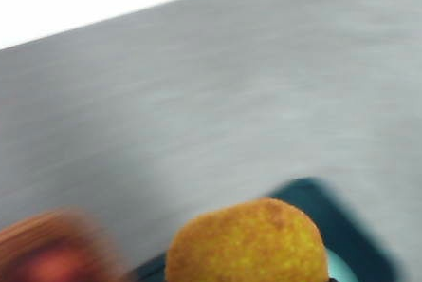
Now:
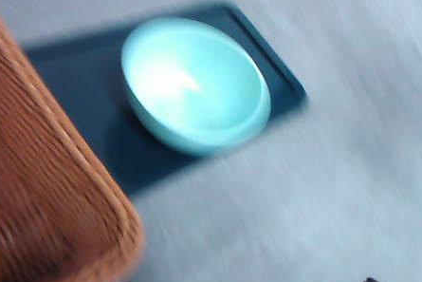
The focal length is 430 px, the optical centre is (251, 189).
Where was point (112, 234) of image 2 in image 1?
out of view
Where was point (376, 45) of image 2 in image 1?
out of view
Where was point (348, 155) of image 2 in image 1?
out of view
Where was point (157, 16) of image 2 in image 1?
hidden
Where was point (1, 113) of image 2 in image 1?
out of view
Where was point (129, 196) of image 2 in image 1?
out of view
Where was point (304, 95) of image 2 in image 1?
[394, 271]
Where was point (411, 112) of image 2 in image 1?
out of view
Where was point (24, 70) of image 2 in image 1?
out of view
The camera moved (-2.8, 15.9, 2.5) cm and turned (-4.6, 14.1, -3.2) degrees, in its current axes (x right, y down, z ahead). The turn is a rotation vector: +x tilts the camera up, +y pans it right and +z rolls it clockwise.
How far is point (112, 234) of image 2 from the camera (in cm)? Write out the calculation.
Same point in image 1: out of view, so can't triangulate
Estimated depth: about 27.2 cm
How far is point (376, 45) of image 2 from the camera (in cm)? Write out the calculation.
Same point in image 1: out of view, so can't triangulate
Estimated depth: about 58.7 cm
